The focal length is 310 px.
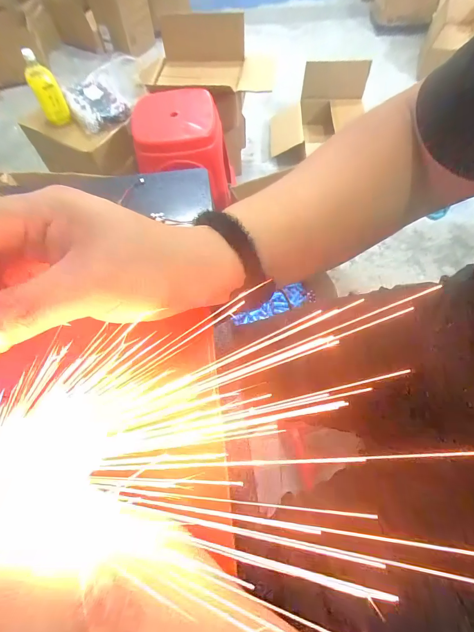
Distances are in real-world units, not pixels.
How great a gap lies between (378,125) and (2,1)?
2421mm

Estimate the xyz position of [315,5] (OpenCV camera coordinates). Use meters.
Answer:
(0.479, -1.900, 1.867)

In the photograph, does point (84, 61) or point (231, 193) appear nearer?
point (231, 193)

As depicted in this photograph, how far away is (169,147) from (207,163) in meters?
0.132

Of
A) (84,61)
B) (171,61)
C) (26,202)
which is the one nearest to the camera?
(26,202)

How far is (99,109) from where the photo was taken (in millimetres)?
1011

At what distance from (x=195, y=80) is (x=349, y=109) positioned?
2.647ft

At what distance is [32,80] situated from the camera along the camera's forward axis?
91.8 centimetres

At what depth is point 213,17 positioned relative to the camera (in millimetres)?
1041

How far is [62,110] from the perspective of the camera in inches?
38.98

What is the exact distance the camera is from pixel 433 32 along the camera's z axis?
1.668m

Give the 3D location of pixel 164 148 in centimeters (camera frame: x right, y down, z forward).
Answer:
(-21.8, -50.5, 92.1)

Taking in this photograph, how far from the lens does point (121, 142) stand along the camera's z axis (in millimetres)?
1062

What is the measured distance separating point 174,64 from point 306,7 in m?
1.340

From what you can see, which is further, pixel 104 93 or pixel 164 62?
pixel 164 62

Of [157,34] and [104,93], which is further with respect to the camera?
[157,34]

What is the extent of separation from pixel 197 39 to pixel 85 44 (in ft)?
4.425

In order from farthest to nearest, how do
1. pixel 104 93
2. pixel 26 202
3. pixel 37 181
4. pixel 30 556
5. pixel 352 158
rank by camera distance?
pixel 104 93, pixel 37 181, pixel 352 158, pixel 26 202, pixel 30 556

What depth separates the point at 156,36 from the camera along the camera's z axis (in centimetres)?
189.1

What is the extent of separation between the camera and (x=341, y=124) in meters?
1.562

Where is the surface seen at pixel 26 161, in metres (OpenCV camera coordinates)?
(-1.060, -0.778, 1.537)

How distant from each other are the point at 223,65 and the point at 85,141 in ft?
2.105

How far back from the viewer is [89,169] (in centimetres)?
108.1
